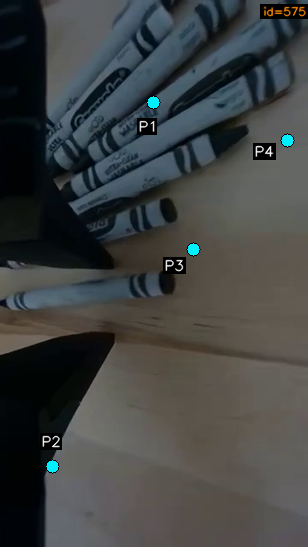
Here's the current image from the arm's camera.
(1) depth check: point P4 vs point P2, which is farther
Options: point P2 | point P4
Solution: point P2
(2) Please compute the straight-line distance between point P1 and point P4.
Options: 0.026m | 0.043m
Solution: 0.043m
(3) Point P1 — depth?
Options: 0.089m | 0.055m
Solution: 0.089m
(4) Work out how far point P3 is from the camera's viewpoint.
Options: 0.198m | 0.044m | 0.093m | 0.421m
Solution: 0.093m
